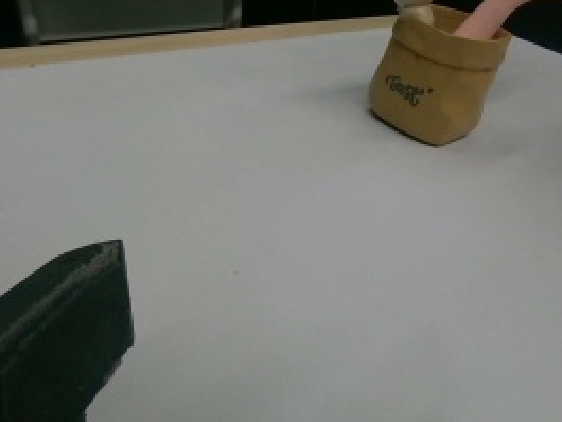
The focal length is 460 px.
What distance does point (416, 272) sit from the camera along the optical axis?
22.0cm

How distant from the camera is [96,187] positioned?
0.799 ft

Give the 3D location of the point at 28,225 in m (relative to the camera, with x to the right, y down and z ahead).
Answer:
(-0.113, 0.007, 0.215)

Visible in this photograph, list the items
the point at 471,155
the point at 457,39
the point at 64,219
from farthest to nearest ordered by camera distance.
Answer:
1. the point at 471,155
2. the point at 457,39
3. the point at 64,219

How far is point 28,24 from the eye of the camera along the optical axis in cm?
145.5

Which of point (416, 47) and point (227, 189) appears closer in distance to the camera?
point (227, 189)

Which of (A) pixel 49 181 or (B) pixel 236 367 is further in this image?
(A) pixel 49 181

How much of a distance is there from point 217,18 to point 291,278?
186.7cm

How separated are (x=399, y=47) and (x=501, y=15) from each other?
0.228ft

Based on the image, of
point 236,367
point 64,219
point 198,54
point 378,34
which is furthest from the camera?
point 378,34

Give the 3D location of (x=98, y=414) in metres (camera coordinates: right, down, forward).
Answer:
(-0.058, 0.065, 0.149)

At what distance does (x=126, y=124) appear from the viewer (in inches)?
11.84

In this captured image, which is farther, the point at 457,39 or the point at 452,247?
the point at 457,39

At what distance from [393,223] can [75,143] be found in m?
0.187

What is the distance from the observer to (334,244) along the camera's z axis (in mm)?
230

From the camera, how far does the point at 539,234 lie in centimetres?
25.9

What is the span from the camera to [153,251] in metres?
0.212

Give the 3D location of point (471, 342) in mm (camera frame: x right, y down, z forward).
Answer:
(81, 56, 189)

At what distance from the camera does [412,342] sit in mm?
185

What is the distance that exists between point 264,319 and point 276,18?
6.555ft

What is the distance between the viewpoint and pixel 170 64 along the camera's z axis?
1.270 feet

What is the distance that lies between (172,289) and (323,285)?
0.065 metres

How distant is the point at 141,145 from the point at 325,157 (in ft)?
0.370
